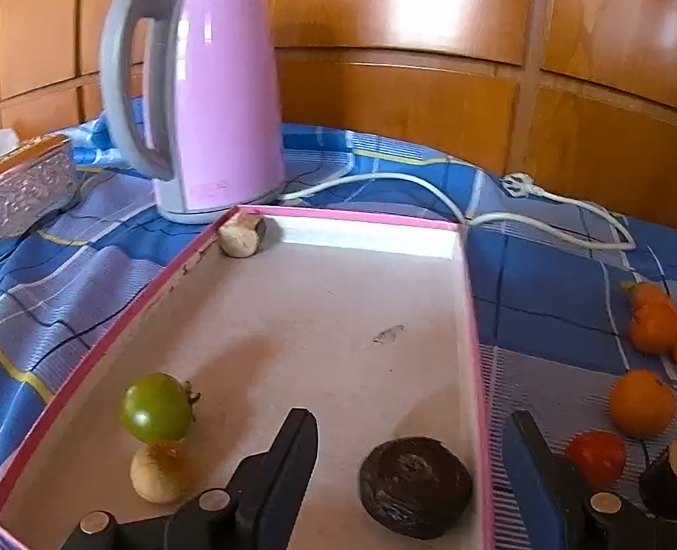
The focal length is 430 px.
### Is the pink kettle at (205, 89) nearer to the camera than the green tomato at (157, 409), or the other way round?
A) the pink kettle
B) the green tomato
B

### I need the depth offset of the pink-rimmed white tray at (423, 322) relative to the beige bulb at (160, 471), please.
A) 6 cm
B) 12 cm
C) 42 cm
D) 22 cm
B

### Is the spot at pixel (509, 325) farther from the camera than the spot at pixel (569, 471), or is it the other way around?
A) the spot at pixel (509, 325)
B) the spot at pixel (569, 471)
A

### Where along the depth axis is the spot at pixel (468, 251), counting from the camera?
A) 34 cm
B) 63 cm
A

